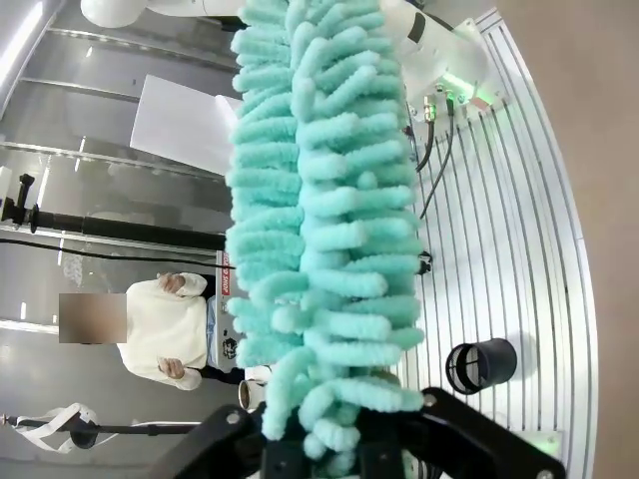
From where the camera sits, does the spot at (202,398) lie nearer than the spot at (40,430)?

No.

If you measured from the camera, would the spot at (23,271) or the spot at (90,79) be closer?

The spot at (23,271).

Which one is more in the foreground, the spot at (79,205) or the spot at (175,22)?

The spot at (79,205).

camera to the spot at (111,166) distance pls
Measure in centimeters. Roughly is fine.

227 cm.

